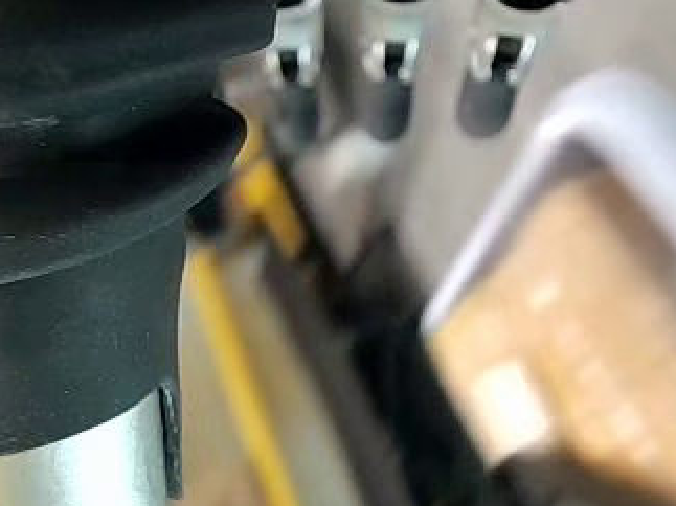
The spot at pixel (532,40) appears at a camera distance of 0.14 metres.
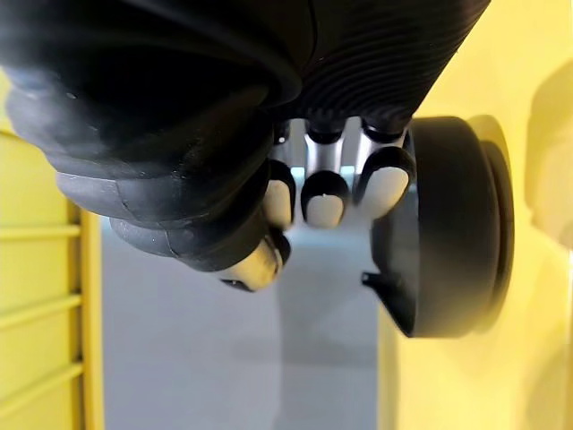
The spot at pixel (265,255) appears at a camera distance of 0.11 metres.
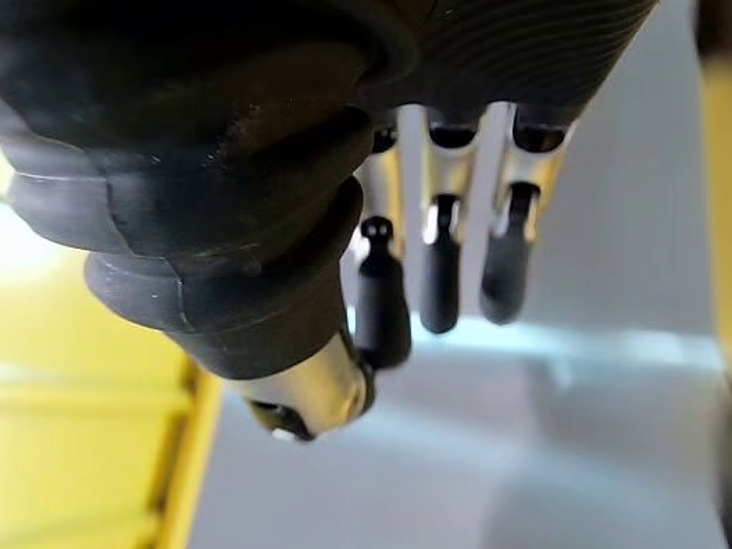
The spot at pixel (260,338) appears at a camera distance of 0.08 metres.
